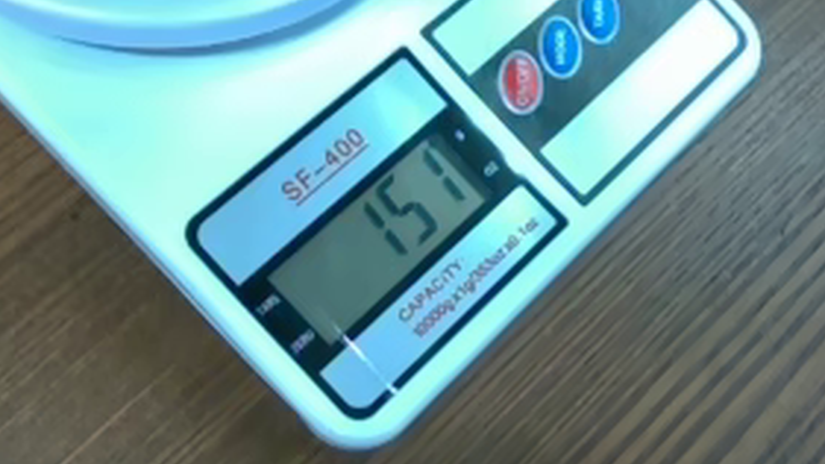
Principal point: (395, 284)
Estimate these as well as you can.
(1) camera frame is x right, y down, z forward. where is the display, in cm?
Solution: 0.4, -1.7, 21.1
